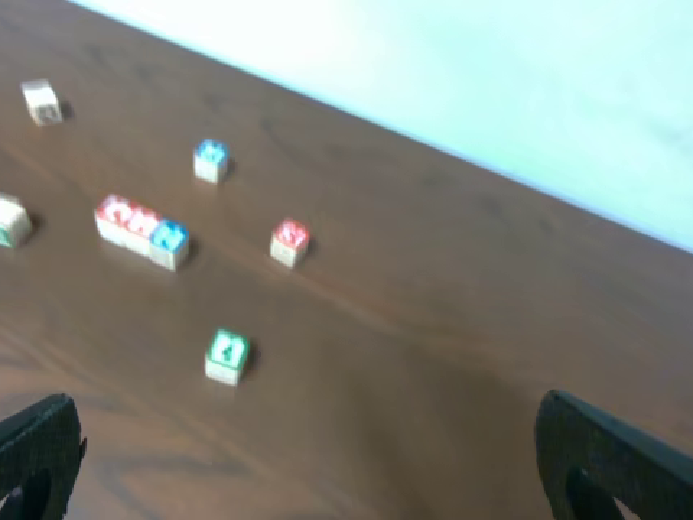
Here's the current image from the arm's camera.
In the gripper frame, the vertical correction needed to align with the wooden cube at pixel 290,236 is 4.5 inches down.
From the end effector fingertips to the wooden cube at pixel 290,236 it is 16.0 inches.
